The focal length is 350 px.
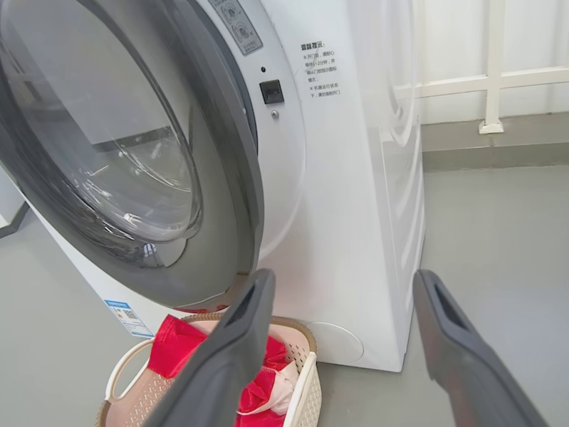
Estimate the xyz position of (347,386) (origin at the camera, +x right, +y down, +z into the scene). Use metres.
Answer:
(0.109, 0.307, 0.583)

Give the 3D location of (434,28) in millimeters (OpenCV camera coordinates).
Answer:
(498, -616, 1162)

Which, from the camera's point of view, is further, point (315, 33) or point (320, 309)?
point (320, 309)

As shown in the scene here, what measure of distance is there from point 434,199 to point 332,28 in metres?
0.83

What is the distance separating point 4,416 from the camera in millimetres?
765

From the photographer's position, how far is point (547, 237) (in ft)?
2.48

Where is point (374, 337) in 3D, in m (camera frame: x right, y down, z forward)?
(0.138, 0.193, 0.514)

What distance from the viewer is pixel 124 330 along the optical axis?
2.947 feet

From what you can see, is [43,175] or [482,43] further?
[482,43]

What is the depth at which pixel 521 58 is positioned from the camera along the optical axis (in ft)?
3.60

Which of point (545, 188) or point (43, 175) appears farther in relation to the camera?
point (545, 188)

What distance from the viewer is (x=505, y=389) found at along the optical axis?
0.06 metres

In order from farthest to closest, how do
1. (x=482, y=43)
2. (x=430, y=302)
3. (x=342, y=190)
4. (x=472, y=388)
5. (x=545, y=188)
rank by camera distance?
(x=482, y=43), (x=545, y=188), (x=342, y=190), (x=430, y=302), (x=472, y=388)

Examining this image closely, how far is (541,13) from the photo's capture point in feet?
3.35

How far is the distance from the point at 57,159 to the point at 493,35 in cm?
118.3

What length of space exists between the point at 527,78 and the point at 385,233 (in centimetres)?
102.2

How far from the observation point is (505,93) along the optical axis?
3.955 ft

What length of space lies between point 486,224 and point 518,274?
206mm

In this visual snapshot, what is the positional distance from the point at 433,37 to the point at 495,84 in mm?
262

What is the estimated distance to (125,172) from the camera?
0.56 meters

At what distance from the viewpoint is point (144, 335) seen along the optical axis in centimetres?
80.3

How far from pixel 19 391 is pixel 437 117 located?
1.51 m

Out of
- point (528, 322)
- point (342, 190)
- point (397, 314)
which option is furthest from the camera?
point (528, 322)
